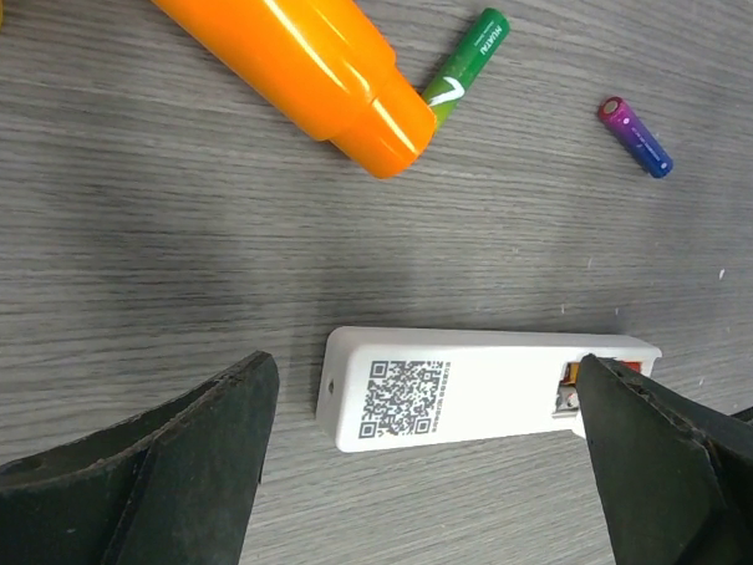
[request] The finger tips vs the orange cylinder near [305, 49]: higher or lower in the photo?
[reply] In the photo, the finger tips appear lower than the orange cylinder near [305, 49].
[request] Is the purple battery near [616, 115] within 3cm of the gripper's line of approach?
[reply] no
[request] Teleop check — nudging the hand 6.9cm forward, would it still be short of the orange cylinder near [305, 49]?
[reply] no
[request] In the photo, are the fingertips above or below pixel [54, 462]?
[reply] The fingertips appear above pixel [54, 462] in the photo.
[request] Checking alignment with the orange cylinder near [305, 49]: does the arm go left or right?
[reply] Left!
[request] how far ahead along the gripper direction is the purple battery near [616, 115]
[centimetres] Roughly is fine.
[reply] Roughly 10cm ahead of the tips.
